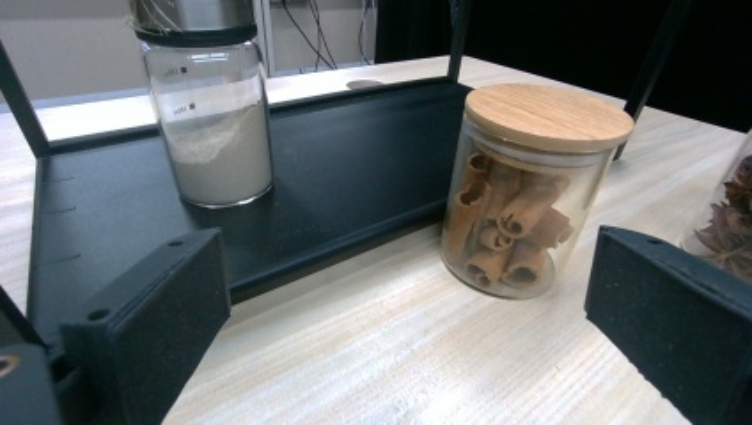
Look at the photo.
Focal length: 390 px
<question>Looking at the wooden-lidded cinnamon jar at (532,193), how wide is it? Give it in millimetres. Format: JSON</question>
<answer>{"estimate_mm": 71}</answer>
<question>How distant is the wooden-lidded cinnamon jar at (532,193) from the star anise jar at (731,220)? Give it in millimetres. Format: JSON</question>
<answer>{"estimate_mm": 143}</answer>
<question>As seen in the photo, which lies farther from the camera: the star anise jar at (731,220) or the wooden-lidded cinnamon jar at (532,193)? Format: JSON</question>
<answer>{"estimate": "star anise jar"}</answer>
